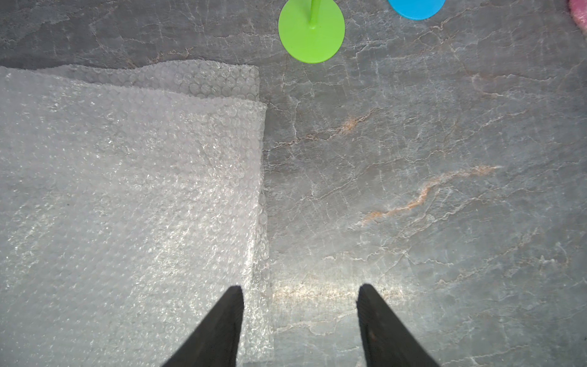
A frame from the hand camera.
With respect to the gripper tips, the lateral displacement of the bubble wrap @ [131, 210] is 0.169 metres left.
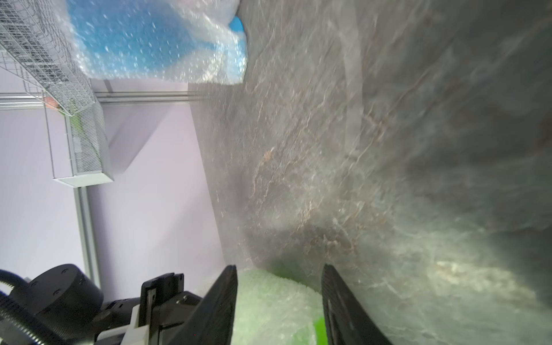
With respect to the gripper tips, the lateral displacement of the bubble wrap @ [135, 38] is 0.145 metres left.
